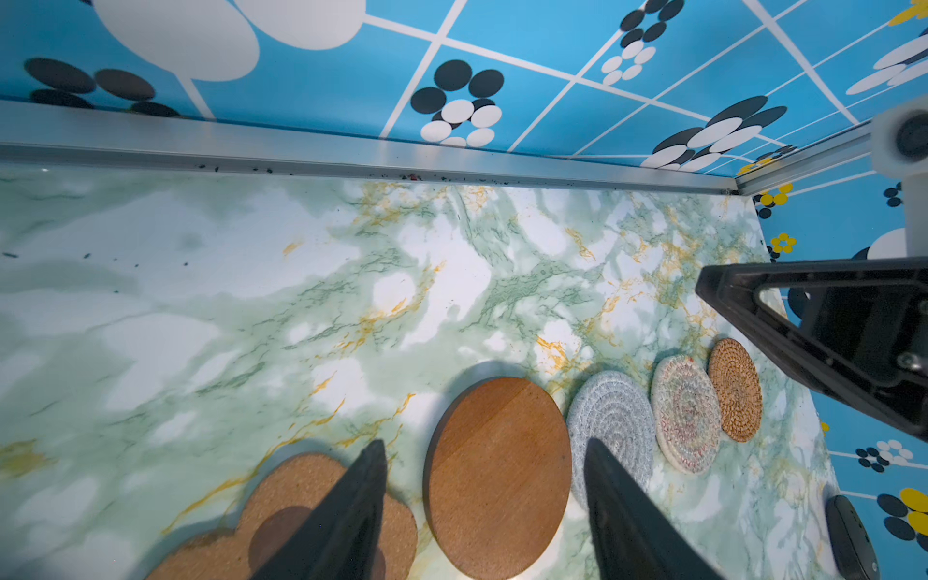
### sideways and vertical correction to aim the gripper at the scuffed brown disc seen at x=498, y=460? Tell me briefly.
Adjust 12mm right and 111mm down.

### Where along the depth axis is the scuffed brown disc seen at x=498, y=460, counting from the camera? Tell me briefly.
It's roughly 212mm from the lens.

